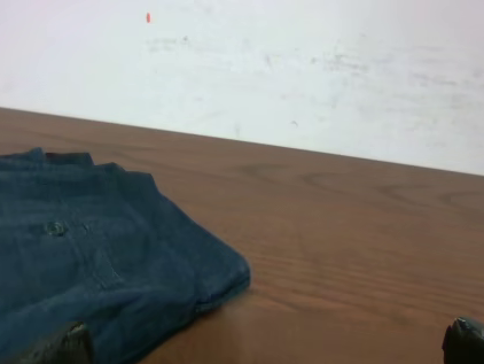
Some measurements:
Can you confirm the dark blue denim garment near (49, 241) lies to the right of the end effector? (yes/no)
No.
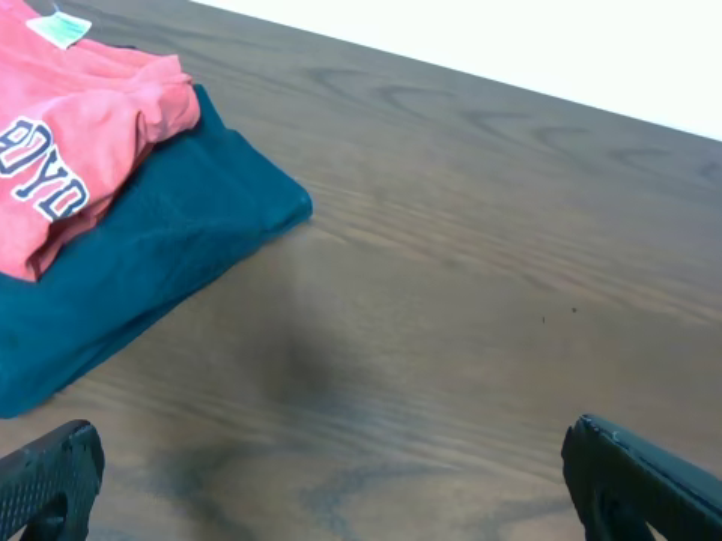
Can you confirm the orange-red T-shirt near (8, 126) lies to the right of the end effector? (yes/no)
No.
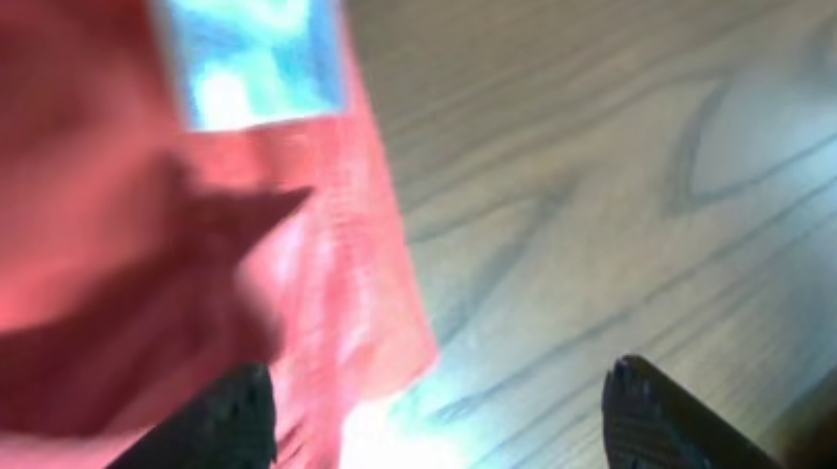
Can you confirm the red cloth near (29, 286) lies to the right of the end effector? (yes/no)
No.
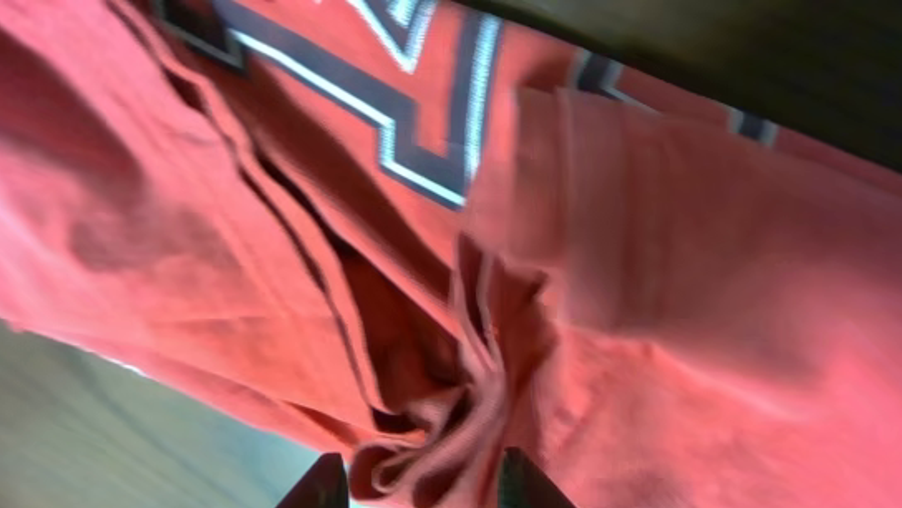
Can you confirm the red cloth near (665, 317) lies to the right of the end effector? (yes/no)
Yes.
